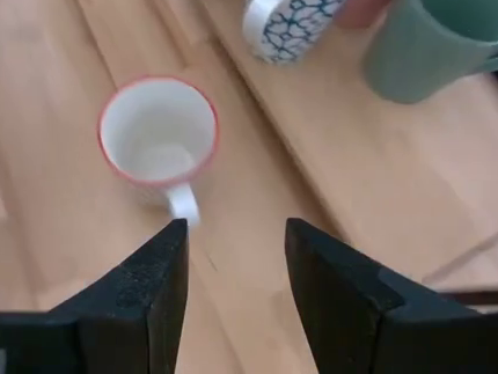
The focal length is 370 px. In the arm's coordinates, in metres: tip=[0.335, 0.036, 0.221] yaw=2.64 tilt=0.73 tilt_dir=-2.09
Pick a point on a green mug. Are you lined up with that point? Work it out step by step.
Green mug: pixel (429, 39)
Going straight down, the gripper lands at: (214, 285)
Offset right in the image ≈ 0.154 m
Offset up in the image ≈ 0.164 m
Image right, in the arm's axes = (cos(yaw), sin(yaw)) = (cos(2.64), sin(2.64)) = (-0.877, 0.481)
Image up, in the arm's axes = (-sin(yaw), cos(yaw)) = (-0.481, -0.877)
Move = offset right · image right + offset up · image up = 0.154 · (-0.877, 0.481) + 0.164 · (-0.481, -0.877) = (-0.214, -0.070) m
Target = tip + move = (0.335, 0.036) + (-0.214, -0.070) = (0.121, -0.034) m
Distance to move = √((-0.214)² + (-0.070)²) = 0.225 m
Lined up (within 0.02 m)? 0.225 ≥ 0.02, so no
